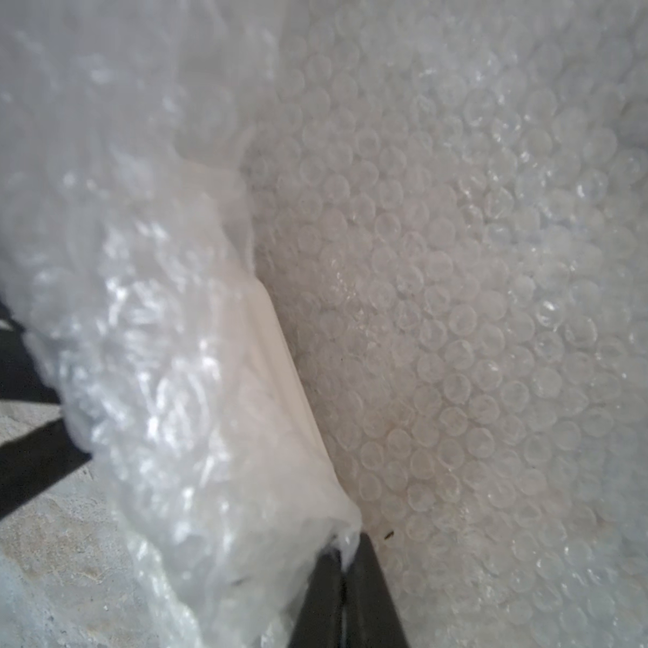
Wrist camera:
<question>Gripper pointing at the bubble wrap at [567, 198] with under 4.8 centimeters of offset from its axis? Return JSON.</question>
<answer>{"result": false}</answer>
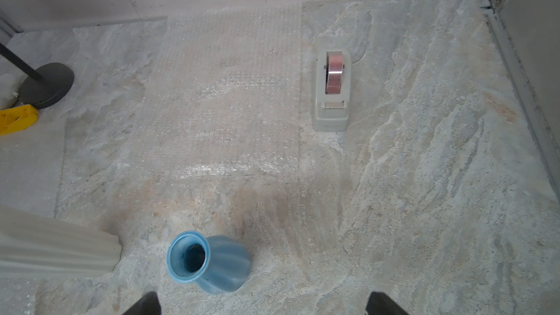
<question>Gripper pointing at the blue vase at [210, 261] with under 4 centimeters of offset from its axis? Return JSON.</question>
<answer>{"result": false}</answer>
